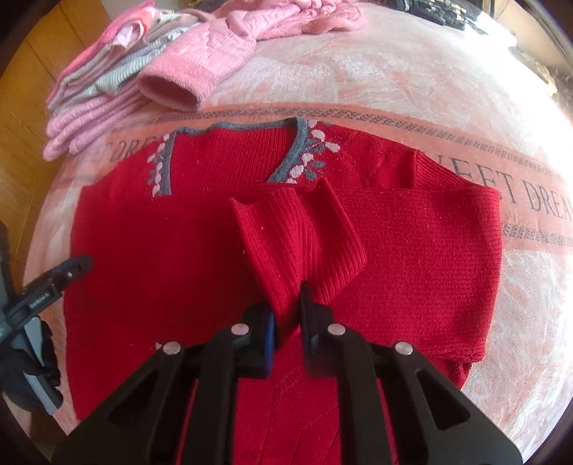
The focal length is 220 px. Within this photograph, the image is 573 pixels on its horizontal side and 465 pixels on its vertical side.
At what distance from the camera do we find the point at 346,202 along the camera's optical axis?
0.494ft

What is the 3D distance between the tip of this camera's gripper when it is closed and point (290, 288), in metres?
0.023

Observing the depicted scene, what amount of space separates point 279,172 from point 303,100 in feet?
0.372

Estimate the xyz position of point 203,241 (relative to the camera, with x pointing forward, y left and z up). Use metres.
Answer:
(0.158, 0.063, -0.005)

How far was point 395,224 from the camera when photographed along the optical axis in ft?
0.457

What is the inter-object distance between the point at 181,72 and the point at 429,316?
34.8 cm

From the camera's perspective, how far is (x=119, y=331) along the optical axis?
14.9cm

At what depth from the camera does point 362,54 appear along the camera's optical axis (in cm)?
25.0

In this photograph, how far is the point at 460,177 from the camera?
0.148 m

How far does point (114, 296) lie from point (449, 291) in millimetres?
293

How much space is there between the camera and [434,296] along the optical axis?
0.122 m

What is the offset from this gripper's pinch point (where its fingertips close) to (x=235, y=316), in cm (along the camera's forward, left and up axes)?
(0.8, 3.5, -1.8)

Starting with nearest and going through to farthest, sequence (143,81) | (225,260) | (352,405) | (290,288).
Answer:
1. (352,405)
2. (290,288)
3. (225,260)
4. (143,81)

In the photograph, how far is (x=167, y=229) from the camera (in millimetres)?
171

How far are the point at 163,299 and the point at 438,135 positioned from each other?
12.21 inches

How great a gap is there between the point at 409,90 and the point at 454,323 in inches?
10.70

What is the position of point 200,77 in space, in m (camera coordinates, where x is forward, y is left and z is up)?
(0.205, 0.109, 0.197)

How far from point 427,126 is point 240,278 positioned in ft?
0.788

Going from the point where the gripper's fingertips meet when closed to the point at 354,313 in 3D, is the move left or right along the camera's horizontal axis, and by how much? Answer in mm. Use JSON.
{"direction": "right", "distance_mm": 41}

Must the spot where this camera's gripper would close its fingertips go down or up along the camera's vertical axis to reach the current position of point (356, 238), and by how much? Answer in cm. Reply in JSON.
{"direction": "up", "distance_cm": 3.5}

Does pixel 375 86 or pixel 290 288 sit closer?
pixel 290 288

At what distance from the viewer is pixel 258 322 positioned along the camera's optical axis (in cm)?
8.7

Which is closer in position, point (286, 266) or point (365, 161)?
point (286, 266)

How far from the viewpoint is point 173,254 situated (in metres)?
0.163

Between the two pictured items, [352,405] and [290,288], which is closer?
[352,405]

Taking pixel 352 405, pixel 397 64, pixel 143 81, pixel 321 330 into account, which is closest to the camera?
pixel 352 405

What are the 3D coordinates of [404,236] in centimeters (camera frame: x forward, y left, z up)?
(13.6, -8.0, -0.1)
